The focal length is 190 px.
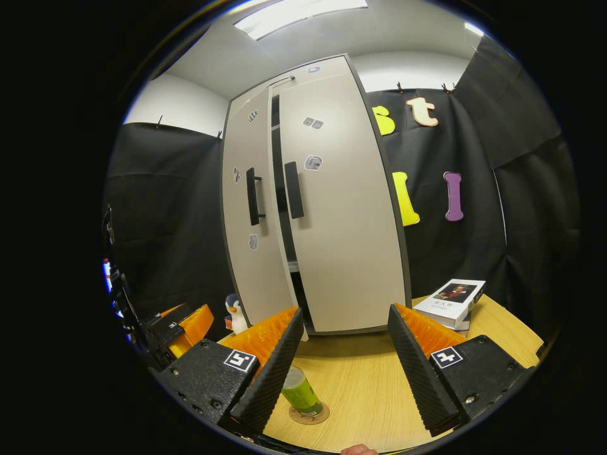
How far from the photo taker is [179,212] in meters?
0.785

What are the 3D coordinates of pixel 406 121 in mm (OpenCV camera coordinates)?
(497, -671, 742)

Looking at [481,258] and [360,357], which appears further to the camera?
[481,258]

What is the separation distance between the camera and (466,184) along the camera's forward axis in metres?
0.679

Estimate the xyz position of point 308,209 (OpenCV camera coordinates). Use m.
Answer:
(0.011, -0.046, 0.428)

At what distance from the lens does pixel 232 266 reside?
0.542 metres

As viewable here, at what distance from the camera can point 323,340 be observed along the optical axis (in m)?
0.533

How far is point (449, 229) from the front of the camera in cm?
72.9

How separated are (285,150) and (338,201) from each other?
8.10 inches

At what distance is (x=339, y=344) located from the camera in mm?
486

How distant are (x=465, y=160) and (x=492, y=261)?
2.211 ft

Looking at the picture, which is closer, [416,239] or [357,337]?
[357,337]

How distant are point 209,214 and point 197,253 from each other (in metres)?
0.220

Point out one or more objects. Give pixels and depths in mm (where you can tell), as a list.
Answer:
- coaster [310,414]
- table [370,385]
- bottle [301,392]
- book [453,300]: 357 mm

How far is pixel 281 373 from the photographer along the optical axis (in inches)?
2.97

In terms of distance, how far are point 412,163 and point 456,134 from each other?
416 mm

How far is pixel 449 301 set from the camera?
0.360m
